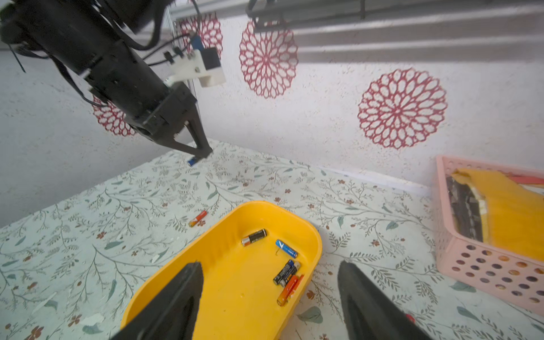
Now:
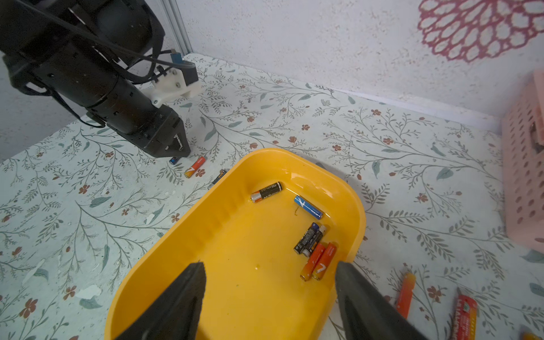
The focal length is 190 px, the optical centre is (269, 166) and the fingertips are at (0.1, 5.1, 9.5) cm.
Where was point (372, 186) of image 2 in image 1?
[337, 234]
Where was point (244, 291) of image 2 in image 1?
[230, 315]
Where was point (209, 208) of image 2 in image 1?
[208, 243]
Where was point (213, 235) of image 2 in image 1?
[208, 270]
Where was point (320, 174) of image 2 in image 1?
[295, 220]
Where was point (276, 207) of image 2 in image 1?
[261, 249]
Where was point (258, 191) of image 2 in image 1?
[248, 236]
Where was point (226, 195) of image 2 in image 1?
[221, 237]
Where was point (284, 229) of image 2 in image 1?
[266, 265]
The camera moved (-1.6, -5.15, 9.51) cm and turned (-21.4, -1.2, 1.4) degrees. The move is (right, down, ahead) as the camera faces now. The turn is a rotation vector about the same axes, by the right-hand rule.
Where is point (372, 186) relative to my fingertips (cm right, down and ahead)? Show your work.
Same point in image 1: (337, 234)
Lens distortion: small
Corrected for the turn = (337, 234) rotated by (21.4, 1.2, -1.4) degrees = (338, 159)
Parallax in x = 338 - 372 = -34 px
Pixels from centre = 338 - 269 = 69 px
Depth = (focal length × move right - pixels from centre × move ahead) / parallax = (190 × (-1.6) - 69 × 9.51) / (-34) = (-304 - 656.19) / (-34) = -960.19 / (-34) = 28.2 cm
Right of the camera ≈ 15.2 cm
Down from the camera ≈ 2.7 cm
From the fingertips = (right, down, depth) - fingertips = (15.2, 2.7, 28.2) - (0.1, 5.1, 9.5) = (15.1, -2.4, 18.7) cm
If I closed now, would that point be between the fingertips? no
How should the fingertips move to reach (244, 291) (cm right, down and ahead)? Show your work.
Same point in image 1: (230, 315)
Lens distortion: small
Corrected for the turn = (230, 315) rotated by (21.4, 1.2, -1.4) degrees = (243, 223)
Parallax in y = 223 - 291 = -68 px
Pixels from centre = 223 - 166 = 57 px
Depth = (focal length × move down - pixels from centre × move ahead) / parallax = (190 × (-5.15) - 57 × 9.51) / (-68) = (-978.5 - 542.07) / (-68) = -1520.57 / (-68) = 22.4 cm
Right of the camera ≈ -2.9 cm
Down from the camera ≈ 13.8 cm
From the fingertips = (right, down, depth) - fingertips = (-2.9, 13.8, 22.4) - (0.1, 5.1, 9.5) = (-3.0, 8.7, 12.9) cm
If I closed now, would that point be between the fingertips? no
